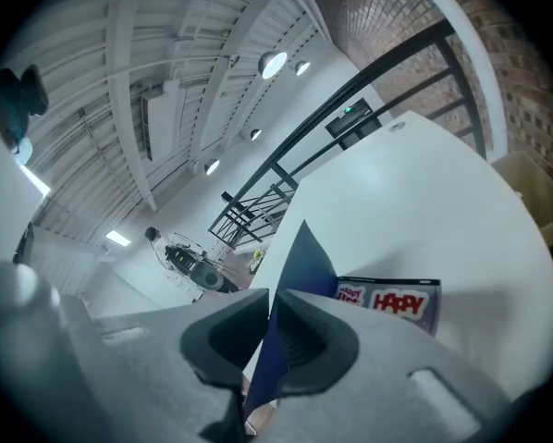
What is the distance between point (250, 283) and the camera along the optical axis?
209.5 centimetres

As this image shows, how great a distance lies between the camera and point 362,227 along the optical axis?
0.807ft

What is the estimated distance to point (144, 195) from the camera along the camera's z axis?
264.4cm

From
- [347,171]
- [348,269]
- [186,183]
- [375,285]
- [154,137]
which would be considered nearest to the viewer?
[375,285]

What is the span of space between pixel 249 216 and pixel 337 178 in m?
3.68

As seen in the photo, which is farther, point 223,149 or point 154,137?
point 223,149

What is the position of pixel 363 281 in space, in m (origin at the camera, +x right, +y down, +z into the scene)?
(0.127, 0.088, 0.177)

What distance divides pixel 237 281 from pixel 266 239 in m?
1.00

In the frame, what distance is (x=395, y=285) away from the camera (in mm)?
138

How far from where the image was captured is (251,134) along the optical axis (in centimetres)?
499.3

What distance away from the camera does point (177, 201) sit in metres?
3.89

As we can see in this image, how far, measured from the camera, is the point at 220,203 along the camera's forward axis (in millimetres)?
4719

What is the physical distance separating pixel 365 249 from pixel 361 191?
0.539ft

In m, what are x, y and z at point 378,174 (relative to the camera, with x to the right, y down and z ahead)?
(0.253, -0.115, 0.293)

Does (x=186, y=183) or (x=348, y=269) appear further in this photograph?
(x=186, y=183)

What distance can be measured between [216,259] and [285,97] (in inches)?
251.00

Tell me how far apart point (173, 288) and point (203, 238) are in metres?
1.78

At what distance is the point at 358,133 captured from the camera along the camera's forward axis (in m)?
4.60

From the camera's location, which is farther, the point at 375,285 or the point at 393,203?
the point at 393,203

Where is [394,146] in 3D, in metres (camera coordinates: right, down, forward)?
(0.329, -0.206, 0.294)

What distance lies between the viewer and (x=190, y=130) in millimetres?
2790

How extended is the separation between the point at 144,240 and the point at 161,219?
801mm

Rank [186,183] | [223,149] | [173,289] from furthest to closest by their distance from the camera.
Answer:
[223,149]
[186,183]
[173,289]
